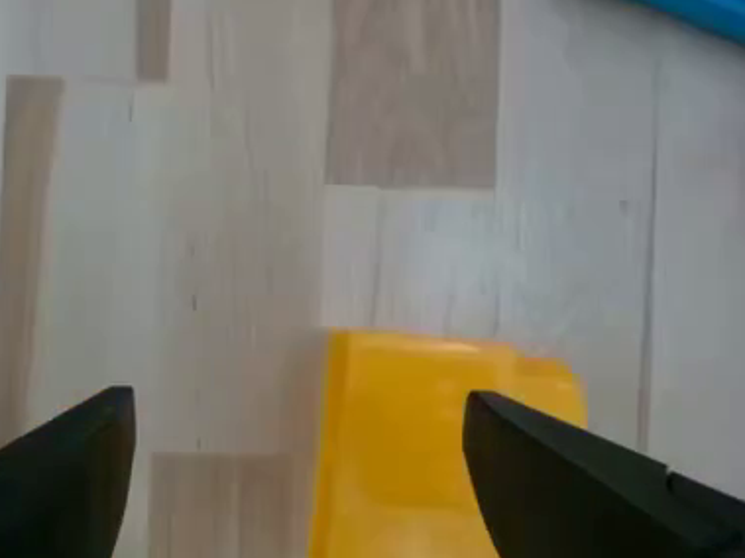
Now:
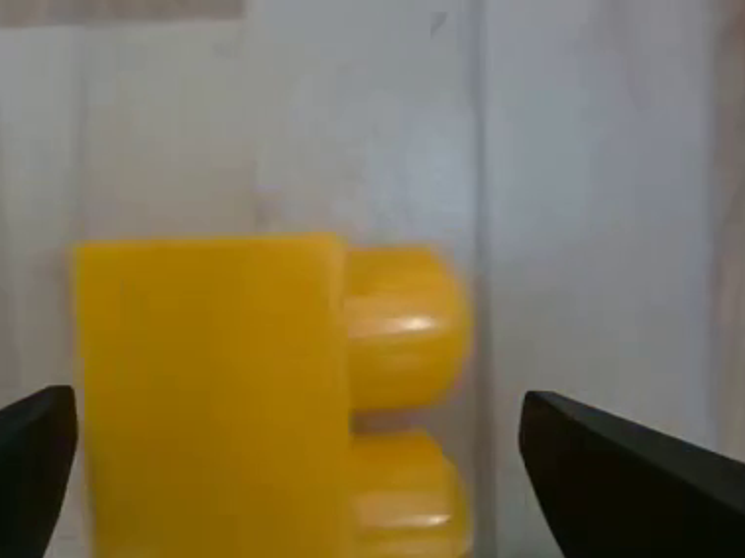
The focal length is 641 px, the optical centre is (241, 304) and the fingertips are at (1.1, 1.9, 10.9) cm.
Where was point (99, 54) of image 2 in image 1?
[394, 205]
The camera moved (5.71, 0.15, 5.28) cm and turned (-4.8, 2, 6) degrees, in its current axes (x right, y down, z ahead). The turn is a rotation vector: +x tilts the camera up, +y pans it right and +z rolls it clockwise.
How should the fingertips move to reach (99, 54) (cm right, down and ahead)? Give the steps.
Match in image 1: (394, 205)
Lens distortion: small
Without the rotation = (394, 205) rotated by (4.8, -2, -6) degrees = (359, 136)
Disparity in x = 359 − 99 = 260 px
Pixels from centre = 359 − 241 = 118 px
Depth = (focal length × move right − pixels from centre × move ahead) ÷ disparity = (641 × 5.71 − 118 × 5.28) ÷ 260 = (3660.11 − 623.04) ÷ 260 = 3037.07 ÷ 260 = 11.7 cm
Right of the camera = (x − centre x) × depth ÷ focal length = (99 − 241) × 11.7 ÷ 641 = -2.6 cm
Down from the camera = (y − centre y) × depth ÷ focal length = (54 − 304) × 11.7 ÷ 641 = -4.6 cm
From the fingertips = (right, down, depth) − fingertips = (-2.6, -4.6, 11.7) − (1.1, 1.9, 10.9) = (-3.7, -6.5, 0.8) cm
If I closed now, would that point be between the fingertips? no
